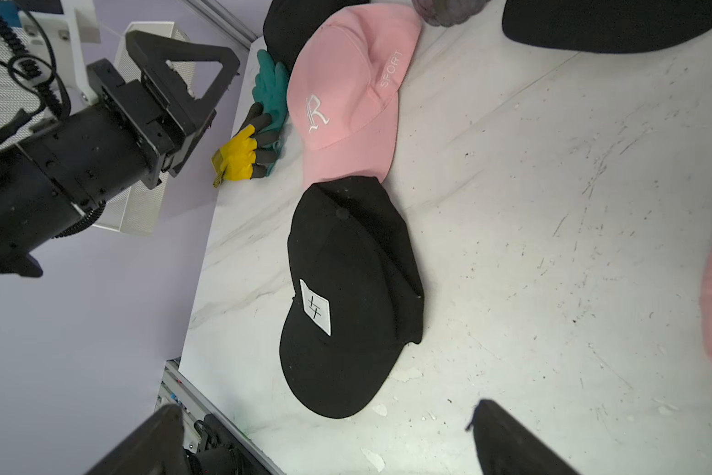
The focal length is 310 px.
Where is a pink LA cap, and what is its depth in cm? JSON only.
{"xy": [355, 58], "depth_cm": 38.2}
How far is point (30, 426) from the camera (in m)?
0.532
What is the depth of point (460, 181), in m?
0.323
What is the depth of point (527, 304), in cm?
26.2
